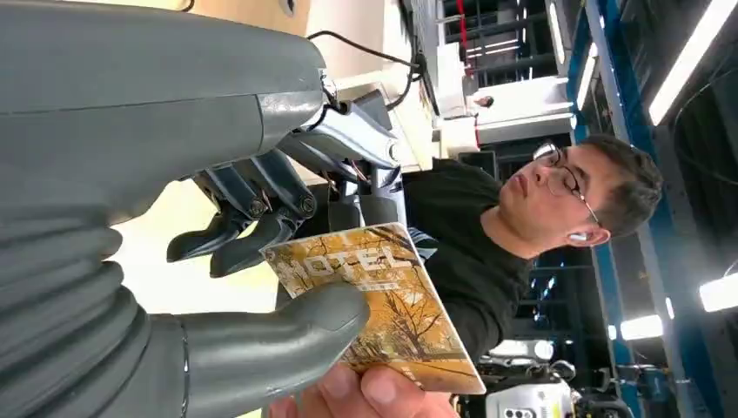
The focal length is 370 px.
Operator: How far apart are the spot at pixel (165, 303) and the spot at pixel (499, 387) in real space, point to point in inches? Digits only.
Robot: 69.2
Operator: Could you check if the spot at pixel (165, 303) is closer to the camera than 6.5 inches?
Robot: No.
Operator: Report the depth value at the spot at pixel (499, 387). I need it in inches. Digits only.
Robot: 69.6
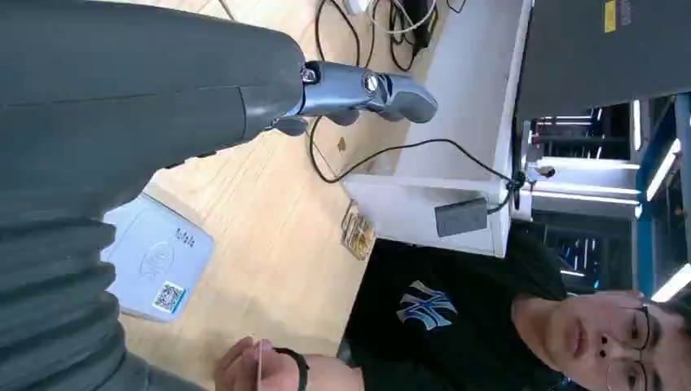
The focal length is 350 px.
Operator: How far apart are the spot at pixel (410, 188) and the spot at pixel (670, 86) in real space, point to point in inches? Digits only.
Robot: 13.1
Operator: Could you check if the spot at pixel (670, 86) is closer to the camera than 30 inches?
Robot: Yes.
Operator: Report the depth value at the spot at pixel (410, 188). I need it in inches. Digits only.
Robot: 22.5
